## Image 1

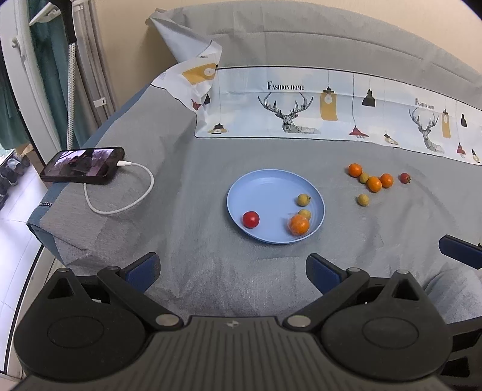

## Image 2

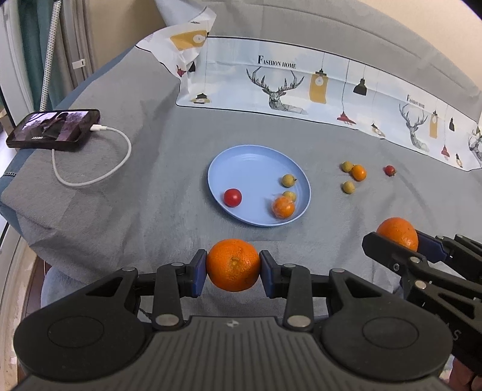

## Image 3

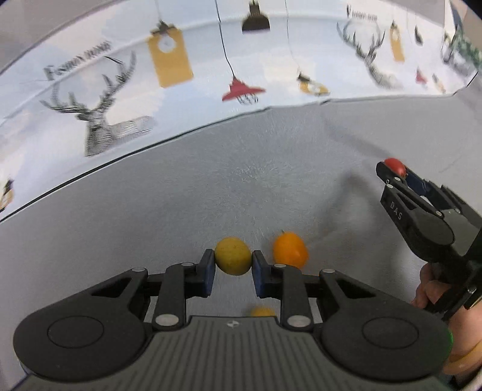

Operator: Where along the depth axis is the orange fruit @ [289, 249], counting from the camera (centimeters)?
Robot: 20.5 centimetres
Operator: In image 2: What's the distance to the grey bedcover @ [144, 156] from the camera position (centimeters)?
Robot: 37.6 centimetres
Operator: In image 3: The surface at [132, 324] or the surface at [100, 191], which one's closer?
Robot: The surface at [132, 324]
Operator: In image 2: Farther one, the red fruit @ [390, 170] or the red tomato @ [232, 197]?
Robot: The red fruit
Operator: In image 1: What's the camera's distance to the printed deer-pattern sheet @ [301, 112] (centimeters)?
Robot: 71.7 centimetres
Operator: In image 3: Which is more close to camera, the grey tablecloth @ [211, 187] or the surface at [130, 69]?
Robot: The grey tablecloth @ [211, 187]
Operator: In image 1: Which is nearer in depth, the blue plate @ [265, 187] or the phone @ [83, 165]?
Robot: The phone
